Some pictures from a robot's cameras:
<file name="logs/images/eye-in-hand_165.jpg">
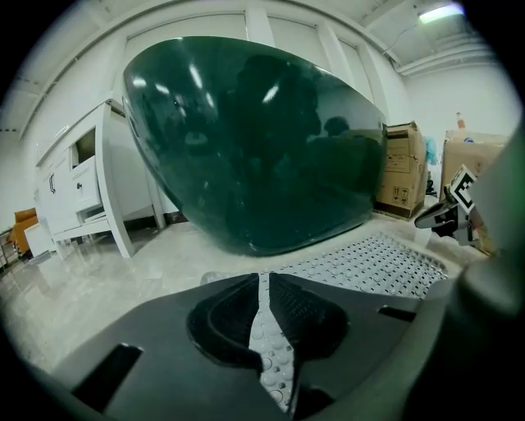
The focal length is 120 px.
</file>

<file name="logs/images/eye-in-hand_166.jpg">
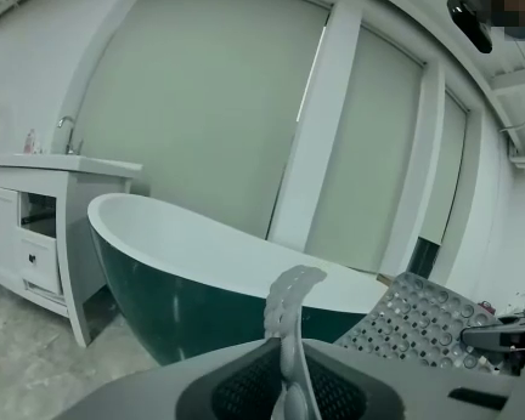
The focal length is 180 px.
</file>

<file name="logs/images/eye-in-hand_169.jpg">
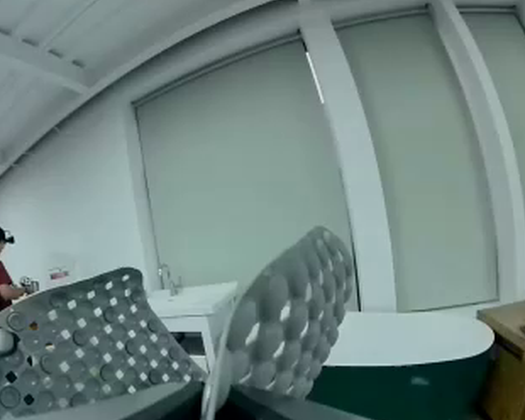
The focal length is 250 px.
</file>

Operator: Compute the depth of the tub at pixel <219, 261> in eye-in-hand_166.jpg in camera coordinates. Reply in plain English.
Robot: The camera is 87cm from the tub at pixel <219, 261> in eye-in-hand_166.jpg.
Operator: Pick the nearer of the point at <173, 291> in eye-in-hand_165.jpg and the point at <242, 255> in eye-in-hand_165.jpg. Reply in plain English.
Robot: The point at <173, 291> in eye-in-hand_165.jpg is closer.
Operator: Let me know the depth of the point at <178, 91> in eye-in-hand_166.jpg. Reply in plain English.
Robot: 107cm or so.
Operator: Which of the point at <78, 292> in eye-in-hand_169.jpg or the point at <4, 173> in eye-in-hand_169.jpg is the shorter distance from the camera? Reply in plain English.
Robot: The point at <78, 292> in eye-in-hand_169.jpg, by the look of it.
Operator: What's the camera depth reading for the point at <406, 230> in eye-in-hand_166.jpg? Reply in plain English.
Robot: Depth: 118cm.
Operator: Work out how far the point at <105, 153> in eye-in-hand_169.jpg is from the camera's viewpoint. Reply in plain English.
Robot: 206cm, roughly.
